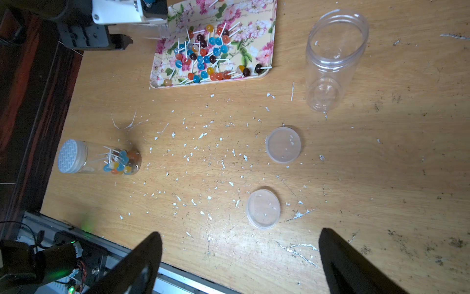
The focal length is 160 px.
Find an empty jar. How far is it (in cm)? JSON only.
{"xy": [332, 61], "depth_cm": 15.8}
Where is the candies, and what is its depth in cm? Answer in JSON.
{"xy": [204, 52], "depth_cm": 36.0}
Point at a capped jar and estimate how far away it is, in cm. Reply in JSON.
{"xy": [97, 157], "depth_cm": 30.9}
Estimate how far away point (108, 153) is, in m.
0.332
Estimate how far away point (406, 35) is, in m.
0.235
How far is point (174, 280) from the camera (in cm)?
30.3
